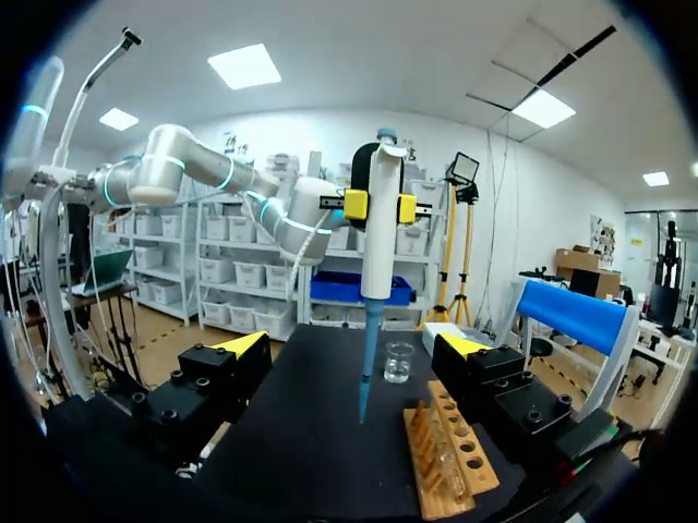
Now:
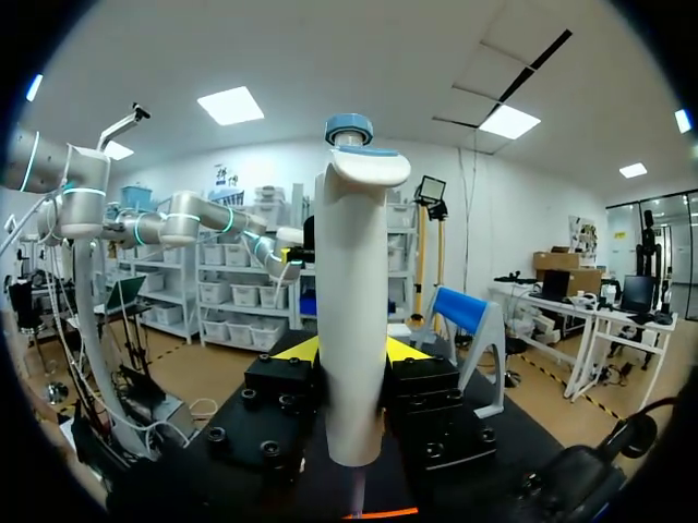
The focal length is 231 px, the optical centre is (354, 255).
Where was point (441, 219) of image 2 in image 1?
[470, 203]
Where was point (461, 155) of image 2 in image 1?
[490, 139]
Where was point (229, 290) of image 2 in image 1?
[232, 268]
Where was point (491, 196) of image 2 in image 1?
[518, 185]
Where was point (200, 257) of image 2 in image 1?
[201, 231]
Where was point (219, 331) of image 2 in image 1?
[219, 314]
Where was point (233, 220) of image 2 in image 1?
[234, 173]
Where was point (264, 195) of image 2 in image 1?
[276, 163]
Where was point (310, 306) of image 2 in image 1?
[322, 290]
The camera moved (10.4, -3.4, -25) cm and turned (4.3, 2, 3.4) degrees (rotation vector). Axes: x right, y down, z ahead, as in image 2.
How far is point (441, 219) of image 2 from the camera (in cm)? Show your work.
Same point in image 1: (470, 203)
Lens distortion: too large to triangulate
Depth by eye: about 224.5 cm
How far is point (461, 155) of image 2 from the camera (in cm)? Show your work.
Same point in image 1: (490, 139)
Lens distortion: too large to triangulate
Depth by eye: about 272.3 cm
